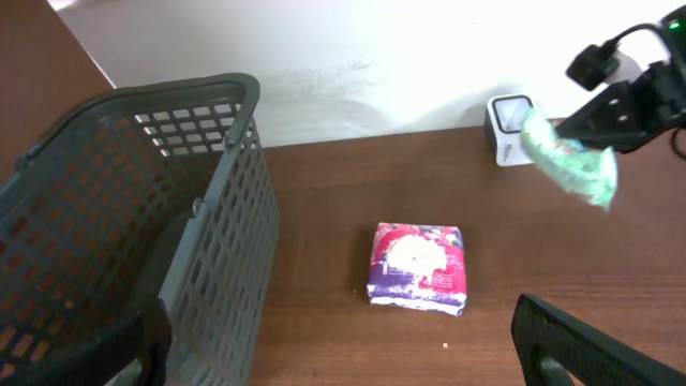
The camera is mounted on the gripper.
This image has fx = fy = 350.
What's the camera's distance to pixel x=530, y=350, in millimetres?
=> 87 millimeters
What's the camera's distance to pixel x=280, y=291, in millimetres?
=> 563 millimeters
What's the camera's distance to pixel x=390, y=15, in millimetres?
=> 619 millimeters
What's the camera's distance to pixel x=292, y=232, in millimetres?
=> 647 millimeters
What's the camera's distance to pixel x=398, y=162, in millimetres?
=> 732 millimeters
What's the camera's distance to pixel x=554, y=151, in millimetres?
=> 324 millimeters
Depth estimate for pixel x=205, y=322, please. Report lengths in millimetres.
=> 338 millimeters
